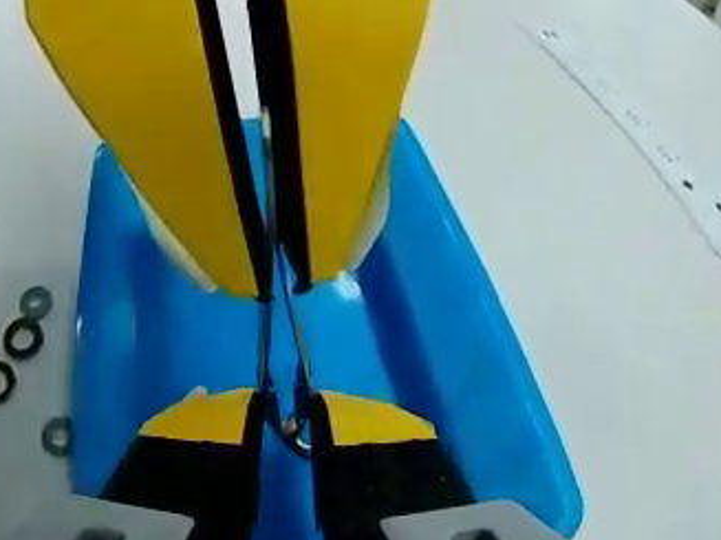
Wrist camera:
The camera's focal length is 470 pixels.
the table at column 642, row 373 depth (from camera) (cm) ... 19
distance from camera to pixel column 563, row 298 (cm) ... 21
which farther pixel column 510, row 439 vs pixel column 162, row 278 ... pixel column 162, row 278
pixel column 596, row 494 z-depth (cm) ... 15
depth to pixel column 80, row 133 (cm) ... 22
